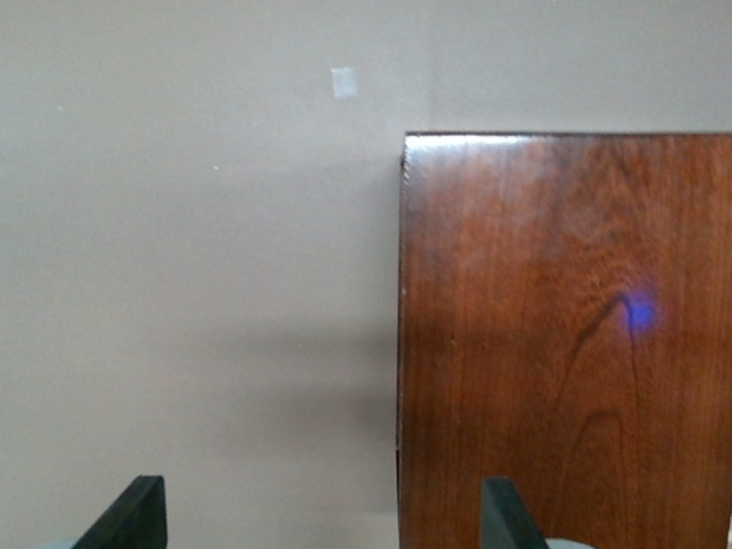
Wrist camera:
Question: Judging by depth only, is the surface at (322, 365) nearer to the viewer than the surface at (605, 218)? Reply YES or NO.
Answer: NO

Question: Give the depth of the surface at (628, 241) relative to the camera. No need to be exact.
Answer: 38 cm

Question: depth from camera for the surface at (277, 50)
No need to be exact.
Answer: 57 cm

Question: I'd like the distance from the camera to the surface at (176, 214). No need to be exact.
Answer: 60 cm

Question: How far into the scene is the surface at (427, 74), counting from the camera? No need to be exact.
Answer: 57 cm

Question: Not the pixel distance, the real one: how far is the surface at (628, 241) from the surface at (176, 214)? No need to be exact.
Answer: 45 cm

